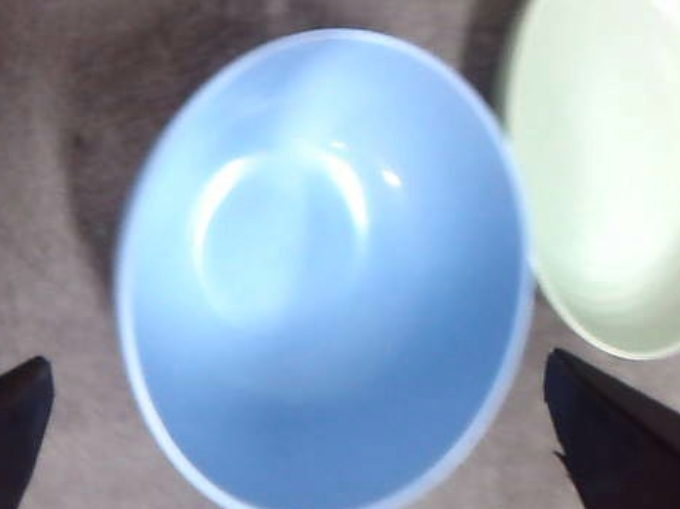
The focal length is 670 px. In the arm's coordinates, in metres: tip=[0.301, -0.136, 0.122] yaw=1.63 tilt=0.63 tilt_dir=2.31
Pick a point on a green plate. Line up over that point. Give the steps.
Green plate: pixel (632, 78)
Spot straight below the gripper: (172, 322)
Offset right in the image ~ 0.234 m
Offset up in the image ~ 0.097 m
Image right, in the arm's axes = (cos(yaw), sin(yaw)) = (cos(1.63), sin(1.63)) = (-0.059, 0.998)
Image up, in the arm's axes = (-sin(yaw), cos(yaw)) = (-0.998, -0.059)
Move = offset right * image right + offset up * image up = 0.234 * (-0.059, 0.998) + 0.097 * (-0.998, -0.059) = (-0.111, 0.228) m
New position = tip + move = (0.301, -0.136) + (-0.111, 0.228) = (0.190, 0.092) m
Distance to move = sqrt((-0.111)**2 + 0.228**2) = 0.254 m
Lined up before the move (within 0.02 m)? 0.254 >= 0.02, so no
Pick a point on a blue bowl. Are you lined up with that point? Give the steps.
Blue bowl: pixel (325, 280)
Spot straight below the gripper: (172, 322)
Offset right in the image ~ 0.062 m
Offset up in the image ~ 0.008 m
Image right, in the arm's axes = (cos(yaw), sin(yaw)) = (cos(1.63), sin(1.63)) = (-0.059, 0.998)
Image up, in the arm's axes = (-sin(yaw), cos(yaw)) = (-0.998, -0.059)
Move = offset right * image right + offset up * image up = 0.062 * (-0.059, 0.998) + 0.008 * (-0.998, -0.059) = (-0.012, 0.061) m
New position = tip + move = (0.301, -0.136) + (-0.012, 0.061) = (0.289, -0.075) m
Distance to move = sqrt((-0.012)**2 + 0.061**2) = 0.062 m
Lined up (within 0.02 m)? 0.062 >= 0.02, so no
